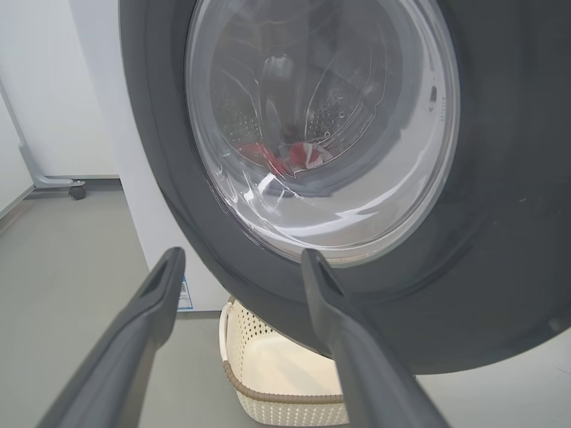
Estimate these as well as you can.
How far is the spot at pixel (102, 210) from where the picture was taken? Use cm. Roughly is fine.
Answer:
About 93 cm.
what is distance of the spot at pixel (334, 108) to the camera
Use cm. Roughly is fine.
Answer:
The camera is 46 cm from the spot at pixel (334, 108).
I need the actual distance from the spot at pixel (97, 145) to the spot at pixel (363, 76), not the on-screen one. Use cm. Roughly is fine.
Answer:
Looks like 89 cm.
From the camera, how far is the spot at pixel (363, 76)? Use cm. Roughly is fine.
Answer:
It's roughly 42 cm from the lens.
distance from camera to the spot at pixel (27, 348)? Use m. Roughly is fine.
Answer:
Depth: 0.53 m.
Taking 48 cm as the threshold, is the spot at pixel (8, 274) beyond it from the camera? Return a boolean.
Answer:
true
